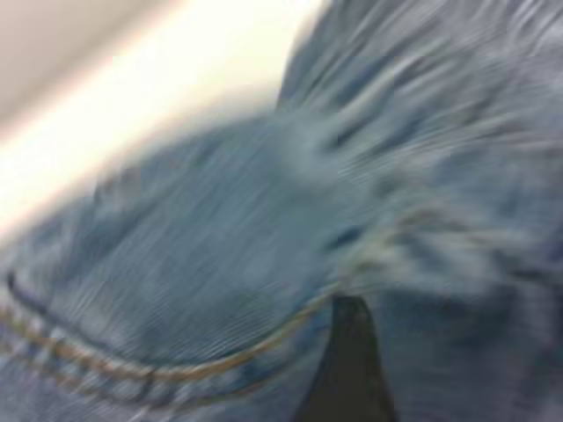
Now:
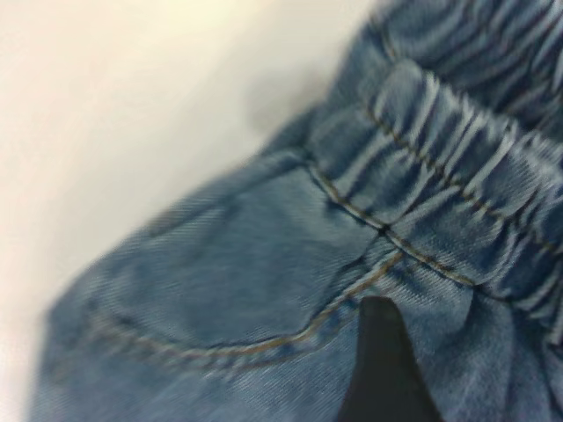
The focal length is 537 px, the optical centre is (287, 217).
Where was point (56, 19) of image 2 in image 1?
out of view
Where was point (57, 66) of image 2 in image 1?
out of view
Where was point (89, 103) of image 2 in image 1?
out of view
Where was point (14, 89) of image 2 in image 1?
out of view
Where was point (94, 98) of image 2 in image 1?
out of view
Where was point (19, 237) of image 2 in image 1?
out of view
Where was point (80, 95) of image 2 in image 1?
out of view
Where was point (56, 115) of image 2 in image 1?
out of view
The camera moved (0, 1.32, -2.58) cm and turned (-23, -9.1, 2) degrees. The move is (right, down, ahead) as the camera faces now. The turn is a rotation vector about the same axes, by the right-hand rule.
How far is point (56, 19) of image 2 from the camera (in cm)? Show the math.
Same point in image 1: out of view, so can't triangulate
Depth: about 23.2 cm
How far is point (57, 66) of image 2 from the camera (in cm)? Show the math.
Same point in image 1: out of view, so can't triangulate
Depth: about 23.4 cm
